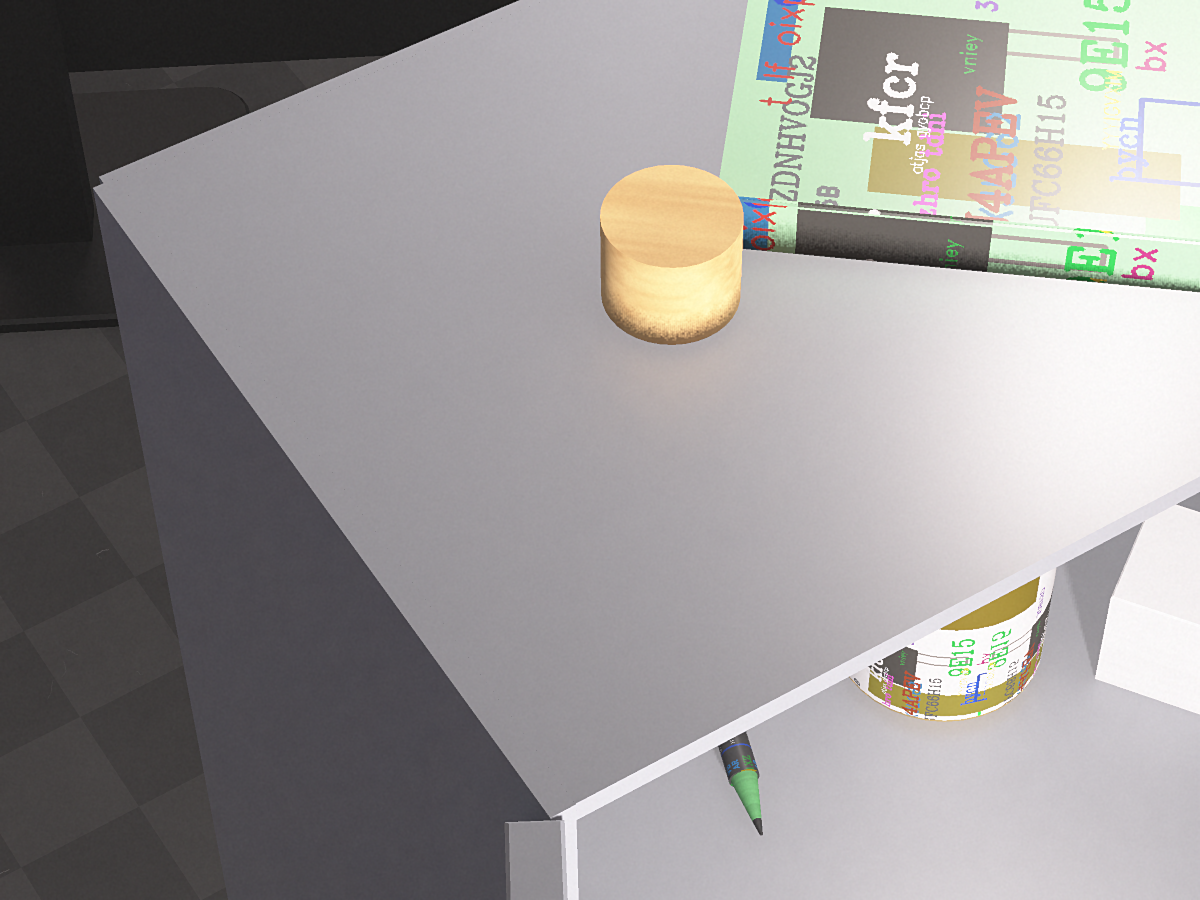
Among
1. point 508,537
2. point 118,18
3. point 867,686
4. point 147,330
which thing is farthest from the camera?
point 118,18

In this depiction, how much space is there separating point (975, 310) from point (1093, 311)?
0.031 m

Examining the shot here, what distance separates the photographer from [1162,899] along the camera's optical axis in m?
1.030

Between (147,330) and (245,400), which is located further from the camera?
(147,330)

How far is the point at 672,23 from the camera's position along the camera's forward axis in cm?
89.2

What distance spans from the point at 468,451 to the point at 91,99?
955 mm

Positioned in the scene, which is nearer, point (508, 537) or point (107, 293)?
point (508, 537)

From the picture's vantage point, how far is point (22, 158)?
1.573 m

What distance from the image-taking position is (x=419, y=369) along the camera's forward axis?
807mm

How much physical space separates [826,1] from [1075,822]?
1.070 feet

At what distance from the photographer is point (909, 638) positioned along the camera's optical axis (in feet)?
2.477

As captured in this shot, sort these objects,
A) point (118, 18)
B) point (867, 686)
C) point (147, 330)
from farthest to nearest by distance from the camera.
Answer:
point (118, 18)
point (867, 686)
point (147, 330)

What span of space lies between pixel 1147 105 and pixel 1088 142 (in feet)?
0.074

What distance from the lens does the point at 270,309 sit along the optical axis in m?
0.821

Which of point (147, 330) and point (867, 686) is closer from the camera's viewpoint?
point (147, 330)

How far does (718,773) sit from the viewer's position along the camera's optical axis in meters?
1.064

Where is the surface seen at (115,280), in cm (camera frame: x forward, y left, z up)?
(87.3, 13.7, 4.8)

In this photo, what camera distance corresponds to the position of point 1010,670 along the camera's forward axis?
106.1 cm

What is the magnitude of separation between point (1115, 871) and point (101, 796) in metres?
0.548

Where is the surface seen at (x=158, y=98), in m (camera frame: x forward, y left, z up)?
(1.691, 0.242, 0.193)

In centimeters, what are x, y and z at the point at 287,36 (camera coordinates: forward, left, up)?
(155.7, 15.8, 20.9)

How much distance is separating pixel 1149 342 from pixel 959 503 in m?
0.076

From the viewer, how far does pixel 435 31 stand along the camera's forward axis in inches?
61.48
